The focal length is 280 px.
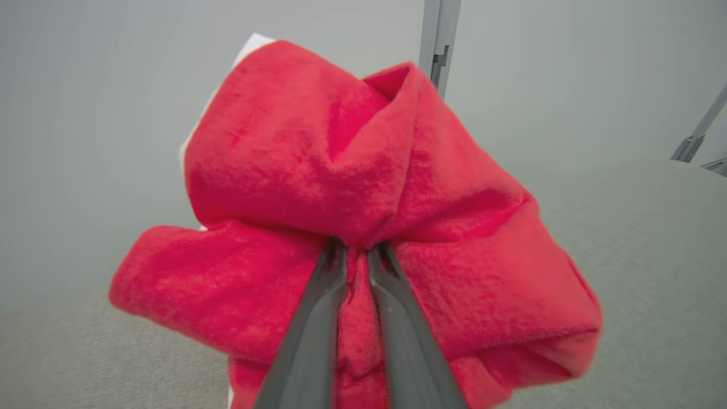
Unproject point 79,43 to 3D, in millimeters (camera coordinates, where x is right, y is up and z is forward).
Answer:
(-360, 219, 324)

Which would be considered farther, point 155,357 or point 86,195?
point 86,195

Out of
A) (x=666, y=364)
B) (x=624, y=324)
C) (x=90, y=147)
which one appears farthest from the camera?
(x=90, y=147)

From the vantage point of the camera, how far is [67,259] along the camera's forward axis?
18.75 inches

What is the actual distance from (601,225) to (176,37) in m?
0.595

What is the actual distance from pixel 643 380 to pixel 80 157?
27.18 inches

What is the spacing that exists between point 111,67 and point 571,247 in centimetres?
60.9

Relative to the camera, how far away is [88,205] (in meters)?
0.438

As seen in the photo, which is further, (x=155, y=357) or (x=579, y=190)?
(x=579, y=190)

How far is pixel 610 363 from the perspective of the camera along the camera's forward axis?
0.192m

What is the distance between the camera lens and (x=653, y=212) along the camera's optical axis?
1.152 ft

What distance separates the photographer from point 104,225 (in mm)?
467

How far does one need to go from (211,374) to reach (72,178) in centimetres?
44.1

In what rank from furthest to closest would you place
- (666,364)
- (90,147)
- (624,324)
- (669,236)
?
(90,147), (669,236), (624,324), (666,364)

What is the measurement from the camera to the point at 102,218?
18.05 inches

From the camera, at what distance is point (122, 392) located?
180 millimetres

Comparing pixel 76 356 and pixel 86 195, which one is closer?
pixel 76 356

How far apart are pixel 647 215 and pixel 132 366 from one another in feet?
1.887

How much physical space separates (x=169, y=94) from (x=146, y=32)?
0.080 meters

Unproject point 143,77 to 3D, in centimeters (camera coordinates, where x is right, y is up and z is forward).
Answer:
(-30.6, 19.2, 37.0)

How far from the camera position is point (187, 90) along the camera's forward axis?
0.395 metres

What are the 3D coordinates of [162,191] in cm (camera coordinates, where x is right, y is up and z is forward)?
(-34.6, 4.2, 46.6)

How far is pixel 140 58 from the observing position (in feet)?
1.170
